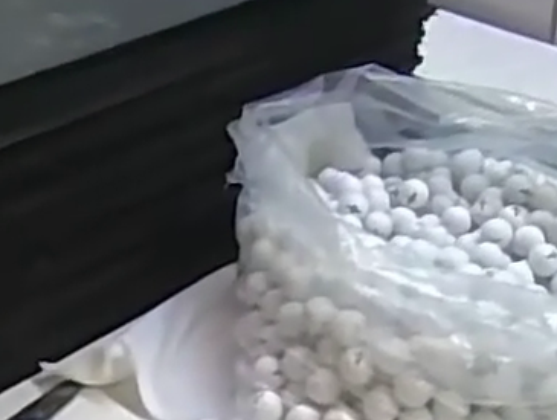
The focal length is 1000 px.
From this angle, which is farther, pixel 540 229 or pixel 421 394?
pixel 540 229

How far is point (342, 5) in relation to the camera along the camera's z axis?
1.933ft

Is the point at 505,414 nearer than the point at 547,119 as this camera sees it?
Yes

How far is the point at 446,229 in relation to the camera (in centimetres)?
52.2

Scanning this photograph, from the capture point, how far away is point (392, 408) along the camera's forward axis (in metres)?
0.434

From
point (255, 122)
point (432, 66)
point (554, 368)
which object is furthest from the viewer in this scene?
point (432, 66)

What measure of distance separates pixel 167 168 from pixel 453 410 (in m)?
0.211

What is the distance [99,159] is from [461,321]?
0.207 metres

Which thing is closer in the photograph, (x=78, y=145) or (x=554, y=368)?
(x=554, y=368)

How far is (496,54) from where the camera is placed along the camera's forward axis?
0.887 metres

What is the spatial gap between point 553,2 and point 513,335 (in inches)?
21.37

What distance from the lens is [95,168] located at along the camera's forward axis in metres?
0.519

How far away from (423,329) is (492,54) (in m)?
0.506

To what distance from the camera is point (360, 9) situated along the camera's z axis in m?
0.609

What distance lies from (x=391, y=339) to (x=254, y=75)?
0.634 feet

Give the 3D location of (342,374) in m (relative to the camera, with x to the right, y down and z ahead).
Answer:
(0.028, 0.072, 0.438)

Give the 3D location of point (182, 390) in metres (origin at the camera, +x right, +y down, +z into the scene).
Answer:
(-0.049, 0.092, 0.515)

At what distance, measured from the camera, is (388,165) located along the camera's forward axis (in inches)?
23.55

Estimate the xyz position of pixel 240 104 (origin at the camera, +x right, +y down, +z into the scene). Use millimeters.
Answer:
(-21, -59, 562)

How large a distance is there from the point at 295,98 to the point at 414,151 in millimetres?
80

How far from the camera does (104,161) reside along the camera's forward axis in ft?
1.708

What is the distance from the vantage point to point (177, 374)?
52.1 cm

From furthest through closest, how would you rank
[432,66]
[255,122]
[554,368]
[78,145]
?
[432,66]
[255,122]
[78,145]
[554,368]
